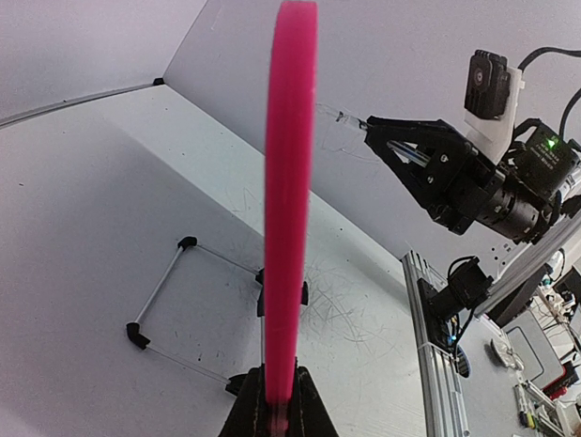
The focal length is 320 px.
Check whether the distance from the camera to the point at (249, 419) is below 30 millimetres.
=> no
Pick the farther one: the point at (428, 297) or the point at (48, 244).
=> the point at (428, 297)
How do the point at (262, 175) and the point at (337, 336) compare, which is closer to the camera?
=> the point at (337, 336)
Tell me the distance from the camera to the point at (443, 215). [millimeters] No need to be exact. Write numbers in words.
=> two hundred thirty-five millimetres
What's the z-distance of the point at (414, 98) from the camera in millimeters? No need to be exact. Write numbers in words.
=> six hundred two millimetres
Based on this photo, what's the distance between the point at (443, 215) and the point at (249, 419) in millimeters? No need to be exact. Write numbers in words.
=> two hundred twenty millimetres
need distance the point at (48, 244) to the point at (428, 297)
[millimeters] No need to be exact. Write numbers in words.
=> six hundred eighty millimetres
